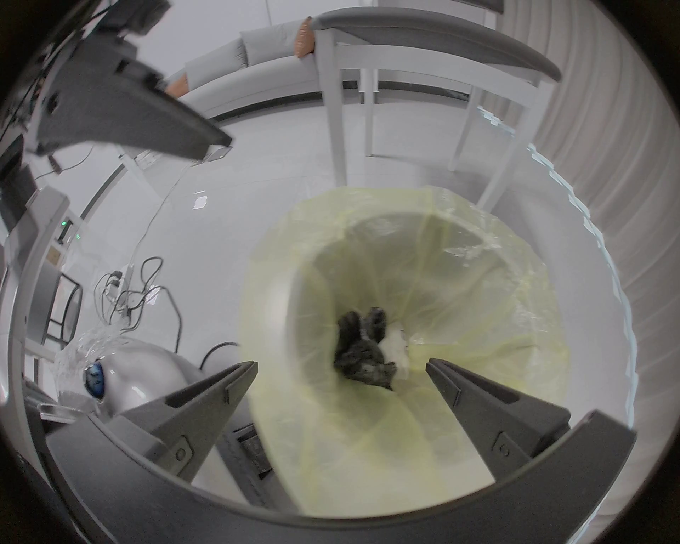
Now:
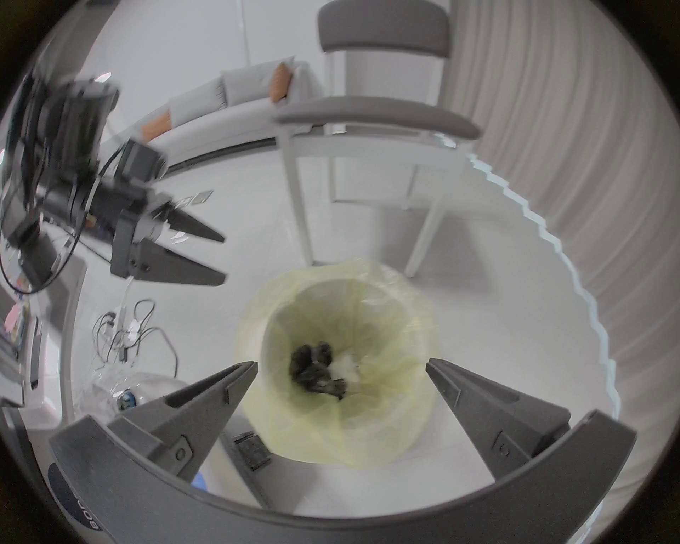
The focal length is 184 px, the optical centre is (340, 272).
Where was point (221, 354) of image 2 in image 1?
[230, 321]
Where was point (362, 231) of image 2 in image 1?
[404, 188]
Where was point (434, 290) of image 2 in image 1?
hidden
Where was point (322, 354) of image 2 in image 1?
[373, 326]
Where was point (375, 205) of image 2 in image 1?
[418, 163]
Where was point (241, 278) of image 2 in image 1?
[260, 233]
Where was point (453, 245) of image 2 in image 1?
[505, 216]
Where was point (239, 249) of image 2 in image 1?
[259, 201]
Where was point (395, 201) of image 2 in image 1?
[440, 162]
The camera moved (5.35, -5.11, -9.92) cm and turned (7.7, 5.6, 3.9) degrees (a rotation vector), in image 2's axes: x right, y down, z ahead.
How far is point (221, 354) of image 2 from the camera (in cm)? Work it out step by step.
In image 1: (230, 321)
Lens distortion: too large to triangulate
Depth by eye ≈ 43.5 cm
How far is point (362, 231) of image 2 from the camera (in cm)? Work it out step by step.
In image 1: (404, 188)
Lens distortion: too large to triangulate
Depth by eye ≈ 69.9 cm
